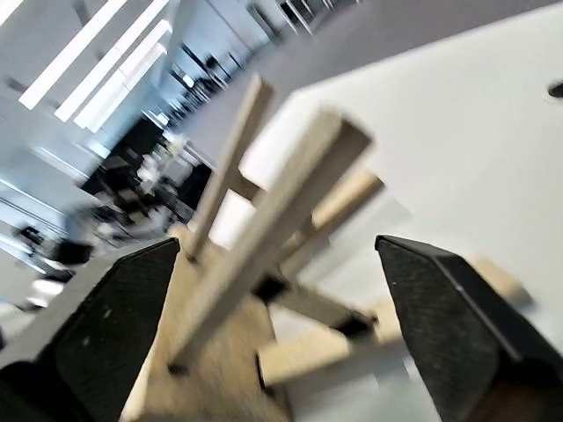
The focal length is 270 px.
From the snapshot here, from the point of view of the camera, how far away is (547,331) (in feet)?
0.55

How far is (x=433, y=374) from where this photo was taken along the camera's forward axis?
71 mm

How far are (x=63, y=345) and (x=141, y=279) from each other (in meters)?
0.02

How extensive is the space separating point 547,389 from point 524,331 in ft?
0.04

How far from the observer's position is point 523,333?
0.166 ft

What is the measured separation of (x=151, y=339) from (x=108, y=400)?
1.9 centimetres

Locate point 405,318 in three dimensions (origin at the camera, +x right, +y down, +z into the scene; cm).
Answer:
(4.0, 2.9, 8.4)

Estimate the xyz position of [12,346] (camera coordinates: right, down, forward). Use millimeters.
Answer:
(-56, 25, 54)

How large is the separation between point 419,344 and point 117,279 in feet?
0.28

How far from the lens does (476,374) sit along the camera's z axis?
0.185 feet

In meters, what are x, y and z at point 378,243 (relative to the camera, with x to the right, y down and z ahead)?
(0.037, 0.006, 0.098)

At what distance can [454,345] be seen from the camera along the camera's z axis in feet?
0.20

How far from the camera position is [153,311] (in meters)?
0.08

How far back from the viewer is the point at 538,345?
0.05 m

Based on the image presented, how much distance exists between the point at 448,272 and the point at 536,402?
1.09 inches

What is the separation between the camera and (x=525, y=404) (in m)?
0.05

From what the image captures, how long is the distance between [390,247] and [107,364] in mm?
89

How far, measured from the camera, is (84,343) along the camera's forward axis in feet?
0.20
